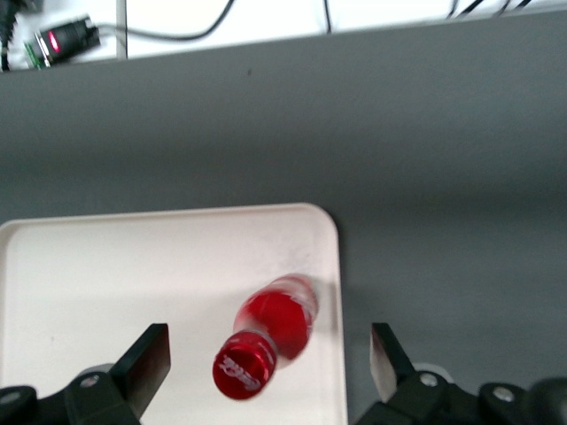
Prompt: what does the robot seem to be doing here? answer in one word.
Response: grasping

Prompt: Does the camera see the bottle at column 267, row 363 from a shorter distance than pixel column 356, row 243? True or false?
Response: true

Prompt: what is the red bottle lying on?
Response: it's lying on a white tray.

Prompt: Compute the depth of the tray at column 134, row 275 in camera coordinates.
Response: It's roughly 358 millimeters from the lens.

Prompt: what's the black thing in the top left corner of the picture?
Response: it's a small dark device or connector with a glowing red light and a cable attached.

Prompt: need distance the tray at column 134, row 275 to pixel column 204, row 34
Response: Roughly 303 millimeters in a straight line.

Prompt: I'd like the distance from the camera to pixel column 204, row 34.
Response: Depth: 423 millimeters.

